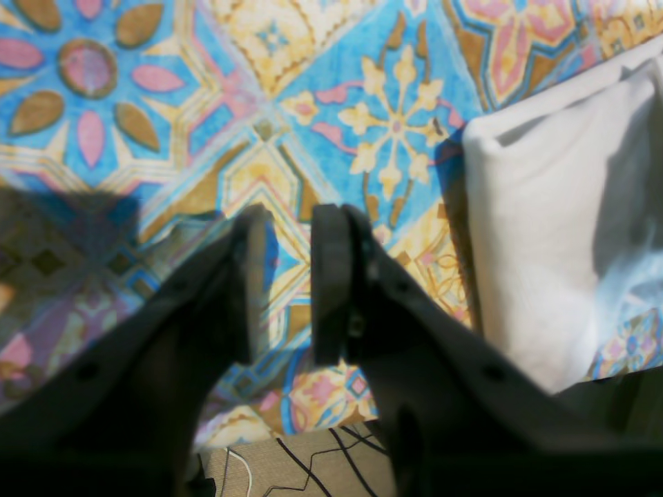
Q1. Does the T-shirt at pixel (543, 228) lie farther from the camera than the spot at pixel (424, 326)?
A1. yes

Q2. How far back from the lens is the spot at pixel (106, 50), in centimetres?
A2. 11.8 cm

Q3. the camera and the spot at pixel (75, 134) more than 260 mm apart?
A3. no

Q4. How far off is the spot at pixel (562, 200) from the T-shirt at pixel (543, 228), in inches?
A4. 0.8 in

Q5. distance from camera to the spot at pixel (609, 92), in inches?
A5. 8.9 in

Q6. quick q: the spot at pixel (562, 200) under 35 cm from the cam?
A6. yes

